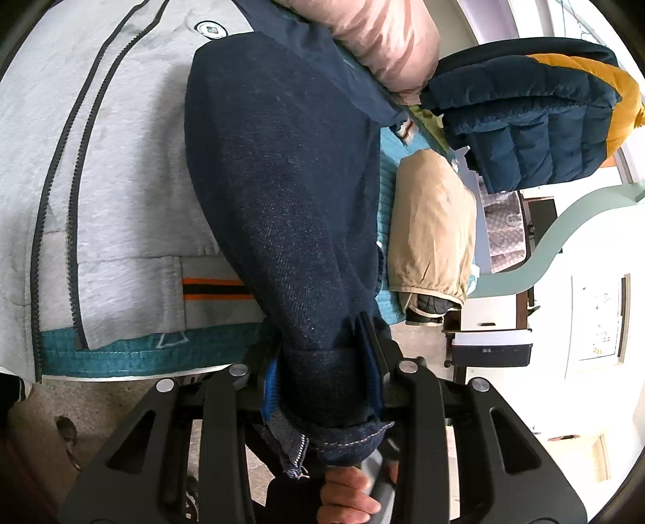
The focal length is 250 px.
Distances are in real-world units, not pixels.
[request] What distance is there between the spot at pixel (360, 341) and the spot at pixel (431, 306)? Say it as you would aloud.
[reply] thirty centimetres
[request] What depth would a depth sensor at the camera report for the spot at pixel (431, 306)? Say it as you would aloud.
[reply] thirty-five centimetres
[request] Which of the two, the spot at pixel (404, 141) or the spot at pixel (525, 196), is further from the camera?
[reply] the spot at pixel (525, 196)
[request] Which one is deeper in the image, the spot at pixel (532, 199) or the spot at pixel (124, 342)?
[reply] the spot at pixel (532, 199)
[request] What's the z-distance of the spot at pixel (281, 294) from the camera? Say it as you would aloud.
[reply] ten centimetres
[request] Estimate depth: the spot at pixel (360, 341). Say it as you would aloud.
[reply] ten centimetres
